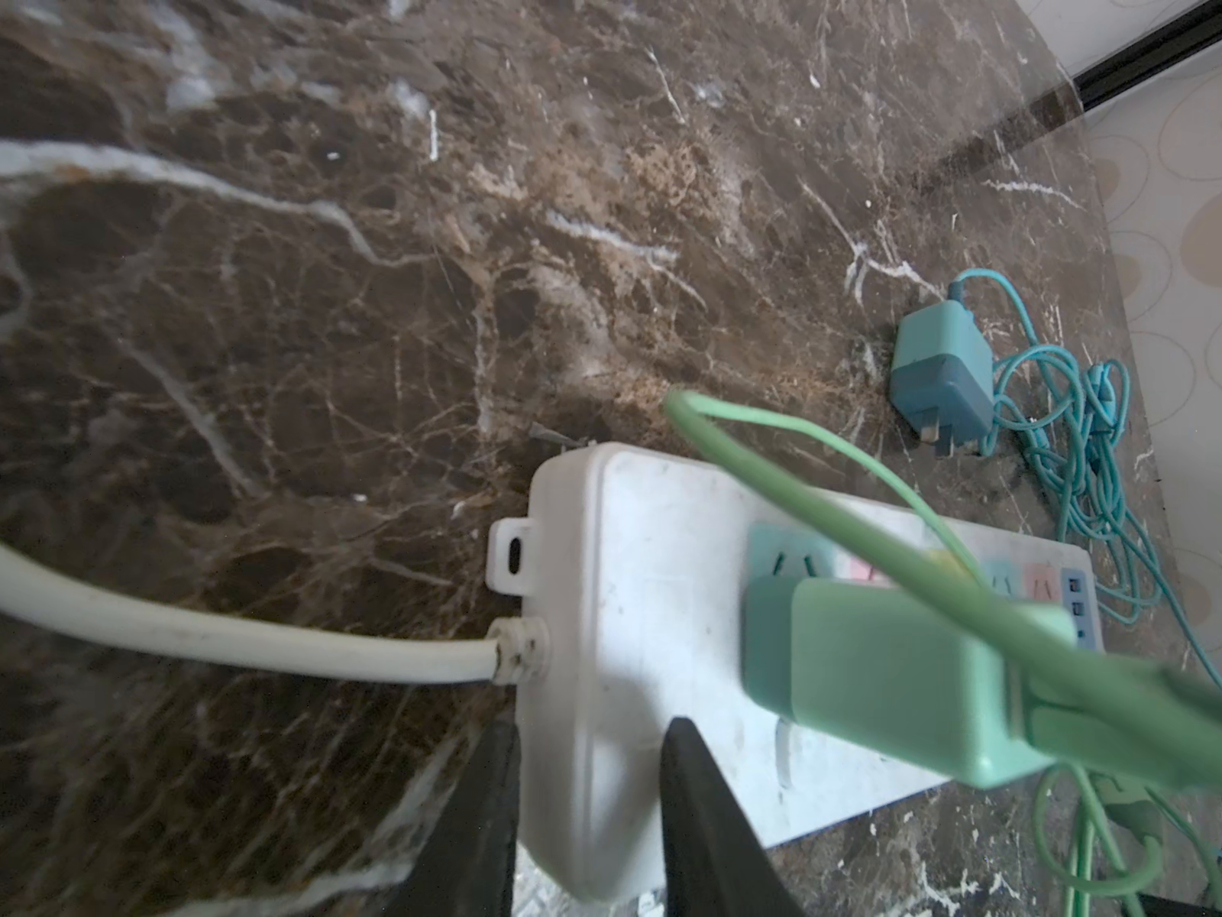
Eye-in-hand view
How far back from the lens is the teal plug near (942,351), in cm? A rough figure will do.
Roughly 21 cm.
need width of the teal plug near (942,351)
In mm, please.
Maybe 43 mm.
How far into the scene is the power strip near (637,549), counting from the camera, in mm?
About 101 mm from the camera.
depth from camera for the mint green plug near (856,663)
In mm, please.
Roughly 90 mm from the viewpoint.
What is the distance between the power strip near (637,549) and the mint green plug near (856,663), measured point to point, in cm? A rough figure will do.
I'd say 4 cm.
